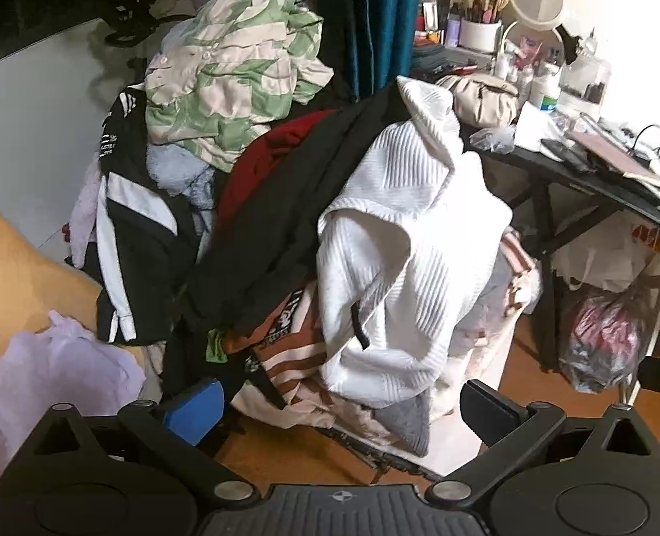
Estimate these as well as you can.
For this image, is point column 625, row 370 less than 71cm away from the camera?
No
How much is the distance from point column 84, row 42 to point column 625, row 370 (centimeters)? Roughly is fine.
263cm
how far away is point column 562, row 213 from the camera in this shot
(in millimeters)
1197mm
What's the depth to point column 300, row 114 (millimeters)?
561mm
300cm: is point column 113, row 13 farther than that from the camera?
No
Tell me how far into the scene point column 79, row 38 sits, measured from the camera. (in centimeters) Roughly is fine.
120cm
